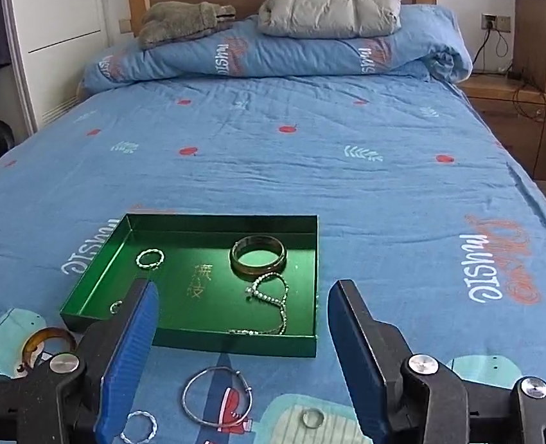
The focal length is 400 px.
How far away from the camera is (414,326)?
424 mm

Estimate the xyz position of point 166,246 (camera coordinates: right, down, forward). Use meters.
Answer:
(-0.157, 0.038, 0.572)

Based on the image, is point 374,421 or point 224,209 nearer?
point 374,421

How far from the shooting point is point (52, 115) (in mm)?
1630

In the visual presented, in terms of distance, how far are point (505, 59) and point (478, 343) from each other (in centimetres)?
186.3

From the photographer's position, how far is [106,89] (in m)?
1.505

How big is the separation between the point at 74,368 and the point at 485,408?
3.54 inches

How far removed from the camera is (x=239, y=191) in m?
0.713

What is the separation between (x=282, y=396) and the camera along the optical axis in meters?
0.367

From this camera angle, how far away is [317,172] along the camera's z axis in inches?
30.24

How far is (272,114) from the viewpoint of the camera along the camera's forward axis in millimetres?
1070

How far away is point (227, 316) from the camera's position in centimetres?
45.8

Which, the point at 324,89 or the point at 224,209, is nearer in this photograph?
the point at 224,209

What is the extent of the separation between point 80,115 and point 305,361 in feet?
4.005

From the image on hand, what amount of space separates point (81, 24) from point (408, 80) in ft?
5.424

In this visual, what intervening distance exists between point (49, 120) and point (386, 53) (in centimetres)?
152.0

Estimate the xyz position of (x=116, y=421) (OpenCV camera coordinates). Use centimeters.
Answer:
(-3.3, 4.4, 7.3)

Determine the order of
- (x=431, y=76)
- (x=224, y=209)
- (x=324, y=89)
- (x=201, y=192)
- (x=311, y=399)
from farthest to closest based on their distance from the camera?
1. (x=431, y=76)
2. (x=324, y=89)
3. (x=201, y=192)
4. (x=224, y=209)
5. (x=311, y=399)

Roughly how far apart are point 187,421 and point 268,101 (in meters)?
0.999

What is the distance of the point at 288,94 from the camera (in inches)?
47.88

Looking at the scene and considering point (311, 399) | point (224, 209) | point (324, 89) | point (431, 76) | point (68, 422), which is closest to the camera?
point (68, 422)

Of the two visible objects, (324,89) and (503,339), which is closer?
(503,339)

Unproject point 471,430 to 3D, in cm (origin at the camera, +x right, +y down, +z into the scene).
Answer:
(4.4, 4.6, 7.1)
